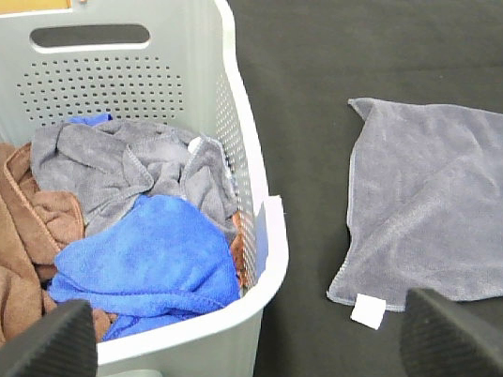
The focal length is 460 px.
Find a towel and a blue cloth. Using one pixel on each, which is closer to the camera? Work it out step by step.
Towel: at (113, 161), depth ≈ 45.7 cm
Blue cloth: at (159, 269), depth ≈ 37.2 cm
Comparison: 37.2 < 45.7
Answer: blue cloth
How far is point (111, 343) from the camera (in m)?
0.193
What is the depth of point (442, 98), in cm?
65.1
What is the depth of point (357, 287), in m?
0.428
